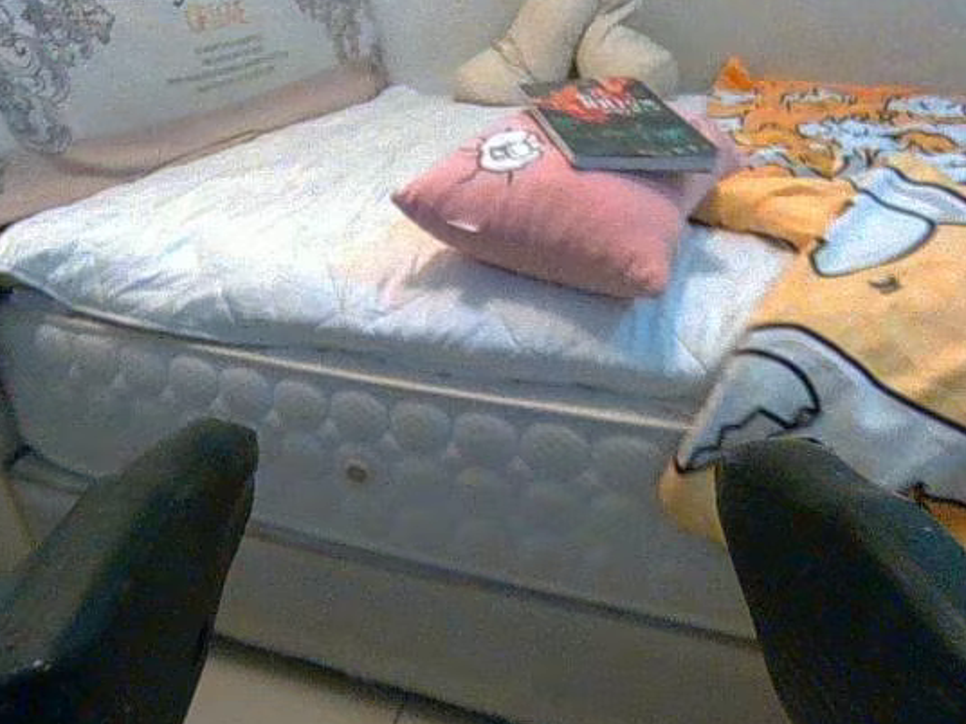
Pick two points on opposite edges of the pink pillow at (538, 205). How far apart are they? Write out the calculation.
Physical span: about 29.4 cm
Opposite edges: (397, 205), (696, 205)
Apparent span = 696 - 397 = 299 px
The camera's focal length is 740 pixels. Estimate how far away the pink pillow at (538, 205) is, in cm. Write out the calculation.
Depth = focal length * physical span / apparent span = 740 * 29.4 / 299 = 72.8 cm
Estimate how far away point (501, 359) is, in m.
0.700
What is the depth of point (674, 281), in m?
0.712
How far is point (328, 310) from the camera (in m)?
0.764
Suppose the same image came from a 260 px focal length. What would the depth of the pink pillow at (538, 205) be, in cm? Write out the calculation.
Depth = focal length * physical span / apparent span = 260 * 29.4 / 299 = 25.6 cm
